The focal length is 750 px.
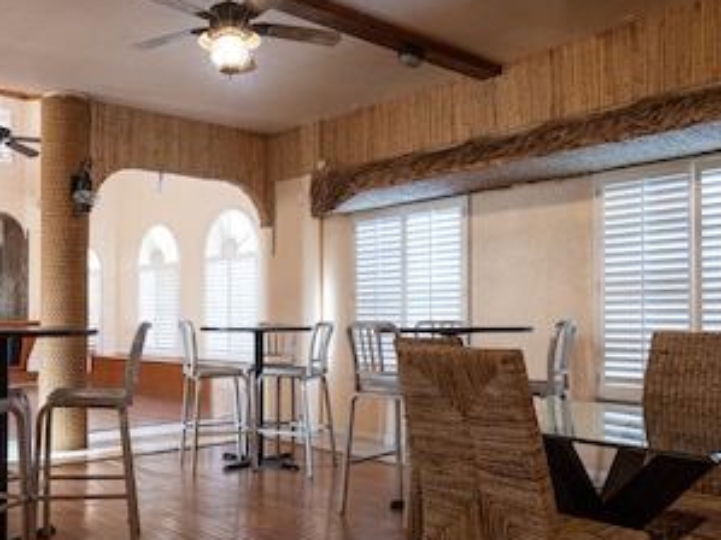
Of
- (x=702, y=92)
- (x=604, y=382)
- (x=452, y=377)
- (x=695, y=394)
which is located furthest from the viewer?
(x=604, y=382)

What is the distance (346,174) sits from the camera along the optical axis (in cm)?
623

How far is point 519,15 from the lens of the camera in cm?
442

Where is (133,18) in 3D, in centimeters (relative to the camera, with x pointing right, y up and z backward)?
(-130, 143, -424)

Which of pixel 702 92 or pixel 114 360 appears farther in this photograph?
pixel 114 360

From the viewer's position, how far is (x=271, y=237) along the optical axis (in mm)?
7022

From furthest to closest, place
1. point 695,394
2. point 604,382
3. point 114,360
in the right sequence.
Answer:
point 114,360 → point 604,382 → point 695,394

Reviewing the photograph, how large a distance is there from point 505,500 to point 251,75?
4.08 metres

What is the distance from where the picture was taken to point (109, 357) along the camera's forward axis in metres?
10.3

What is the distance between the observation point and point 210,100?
19.3 feet

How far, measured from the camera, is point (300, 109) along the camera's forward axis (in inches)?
245

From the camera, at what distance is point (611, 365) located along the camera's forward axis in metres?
4.98

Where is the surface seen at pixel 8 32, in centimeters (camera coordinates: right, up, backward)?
(-212, 142, -435)

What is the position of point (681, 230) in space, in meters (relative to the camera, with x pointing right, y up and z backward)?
(1.83, 0.22, -4.72)

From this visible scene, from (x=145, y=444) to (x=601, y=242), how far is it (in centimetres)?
367

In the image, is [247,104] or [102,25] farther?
[247,104]

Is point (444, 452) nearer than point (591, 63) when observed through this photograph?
Yes

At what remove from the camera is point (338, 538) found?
3553 mm

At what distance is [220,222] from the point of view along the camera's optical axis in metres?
9.70

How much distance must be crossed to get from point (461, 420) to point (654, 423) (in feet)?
3.39

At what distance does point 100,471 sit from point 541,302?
3.17m

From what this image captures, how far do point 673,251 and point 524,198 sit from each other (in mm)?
1115

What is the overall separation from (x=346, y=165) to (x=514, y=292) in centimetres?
176
